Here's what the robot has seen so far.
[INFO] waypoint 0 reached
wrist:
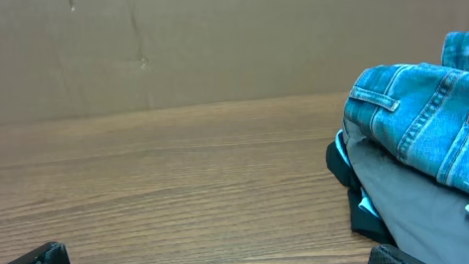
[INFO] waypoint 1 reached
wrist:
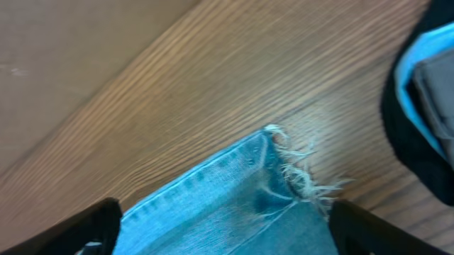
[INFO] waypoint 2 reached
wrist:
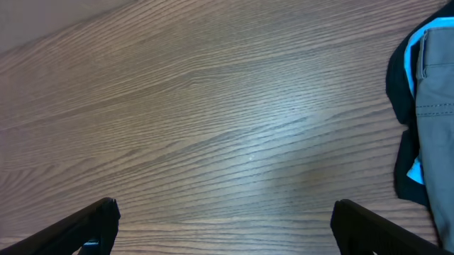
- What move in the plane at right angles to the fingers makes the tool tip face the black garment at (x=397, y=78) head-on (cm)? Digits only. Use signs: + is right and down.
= [+20.2, -1.1]
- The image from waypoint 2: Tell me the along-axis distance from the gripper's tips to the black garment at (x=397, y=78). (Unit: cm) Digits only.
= 19.8
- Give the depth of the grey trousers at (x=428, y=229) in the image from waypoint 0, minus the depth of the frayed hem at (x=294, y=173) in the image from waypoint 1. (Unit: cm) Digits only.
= 6.6
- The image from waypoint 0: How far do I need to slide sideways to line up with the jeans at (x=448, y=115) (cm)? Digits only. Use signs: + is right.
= +20.6
